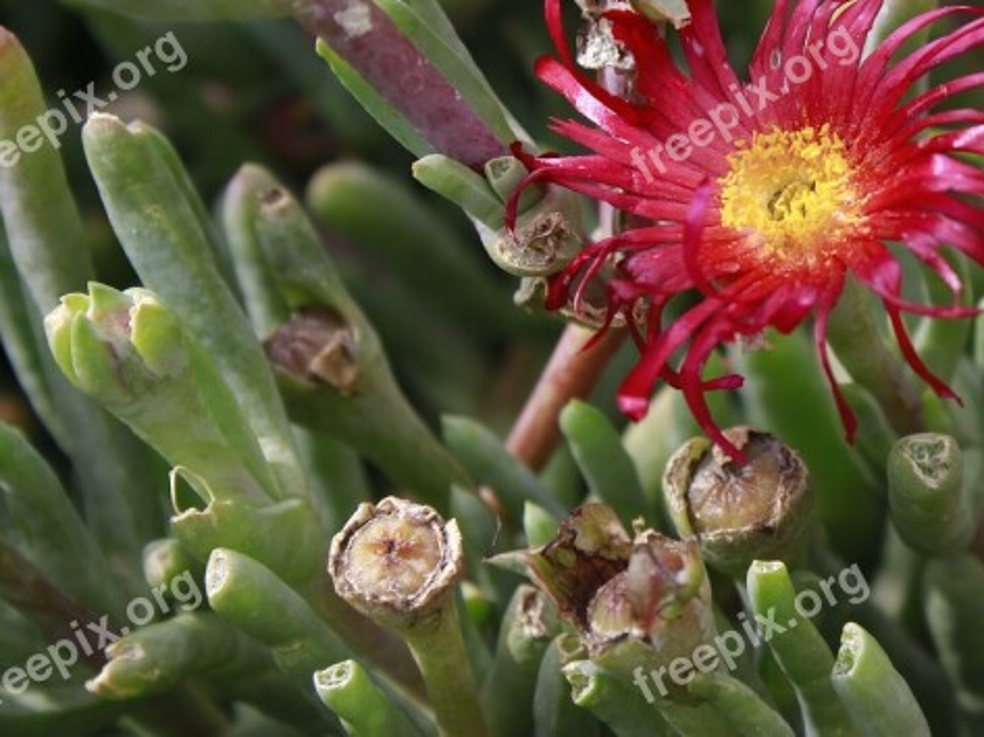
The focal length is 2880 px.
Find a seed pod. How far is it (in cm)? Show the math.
Position in the image: (739, 498)
Opposite edges: (664, 473), (810, 521)
Apparent size = sqrt((810 - 664)^2 + (521 - 473)^2) = 154 px
Actual size ≈ 1.0 cm
Depth = focal length * actual size / apparent size = 2880 * 1.0 / 154 = 18.7 cm
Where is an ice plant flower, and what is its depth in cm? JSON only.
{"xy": [787, 167], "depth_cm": 19.2}
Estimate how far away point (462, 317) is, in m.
0.266
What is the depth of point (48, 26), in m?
0.280
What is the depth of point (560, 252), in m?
0.186
